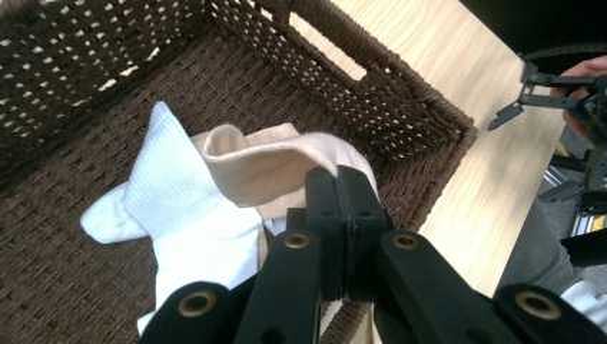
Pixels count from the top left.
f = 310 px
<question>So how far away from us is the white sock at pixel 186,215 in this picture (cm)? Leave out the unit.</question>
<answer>25.0</answer>
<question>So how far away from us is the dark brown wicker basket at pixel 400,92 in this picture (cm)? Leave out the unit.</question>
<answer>24.4</answer>
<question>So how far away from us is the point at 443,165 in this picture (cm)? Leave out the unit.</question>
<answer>22.8</answer>
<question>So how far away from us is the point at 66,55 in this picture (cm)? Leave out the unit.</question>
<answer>21.4</answer>
